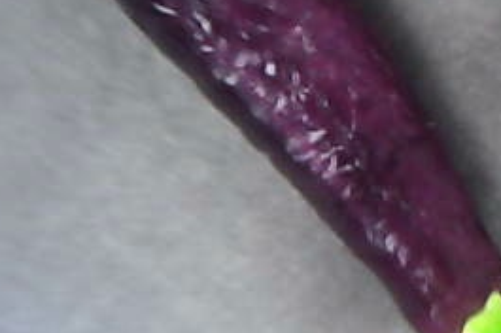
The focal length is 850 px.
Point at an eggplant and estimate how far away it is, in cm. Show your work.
Location: (282, 82)
Opposite edges: (259, 148), (376, 41)
Apparent size = sqrt((376 - 259)^2 + (148 - 41)^2) = 159 px
True size: about 3.8 cm
Distance = focal length * true size / apparent size = 850 * 3.8 / 159 = 20.3 cm
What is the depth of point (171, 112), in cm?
23.0
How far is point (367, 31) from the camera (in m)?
0.205
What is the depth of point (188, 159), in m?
0.233
